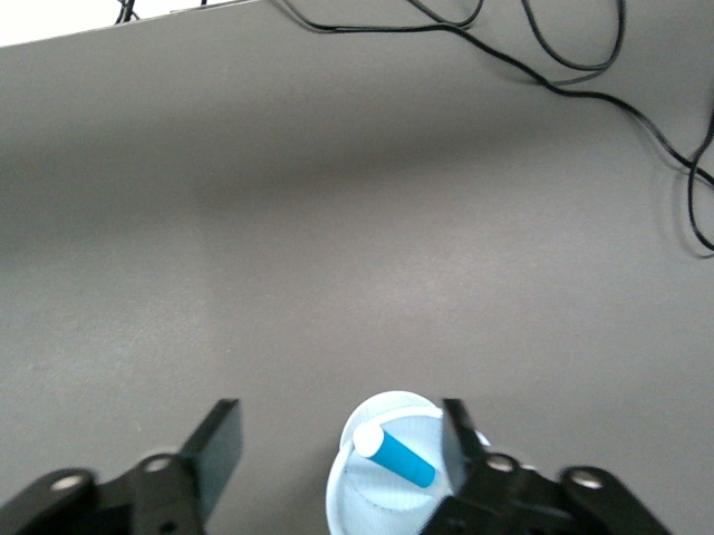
Input: Please tell me the depth of the blue marker as seen from the camera. (in cm) Return JSON.
Output: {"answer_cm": 22.6}
Input: Calculate the distance from the surface at (x=316, y=152) to the surface at (x=643, y=146). (in cm) Return JSON.
Output: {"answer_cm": 27.5}
Input: Camera-to-surface at (x=382, y=430) range, in cm? Return JSON.
Output: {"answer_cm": 21.5}
